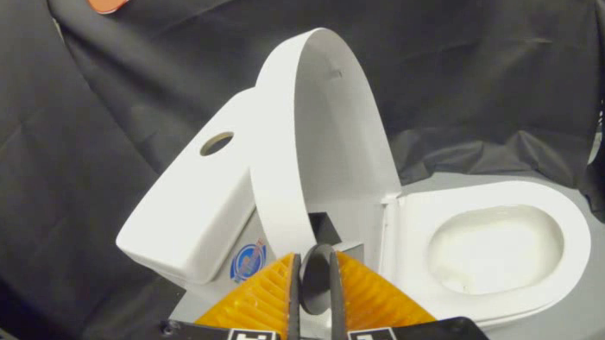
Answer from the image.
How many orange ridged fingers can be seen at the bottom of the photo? There are two orange ridged fingers.
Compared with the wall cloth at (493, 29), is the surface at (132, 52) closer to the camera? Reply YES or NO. NO
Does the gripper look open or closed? Closed, or nearly so.
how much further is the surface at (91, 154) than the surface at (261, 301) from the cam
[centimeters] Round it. 73 cm
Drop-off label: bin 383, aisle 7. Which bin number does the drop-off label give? The label gives bin 383.
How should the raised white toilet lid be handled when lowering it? Hold its edge and lower gently.
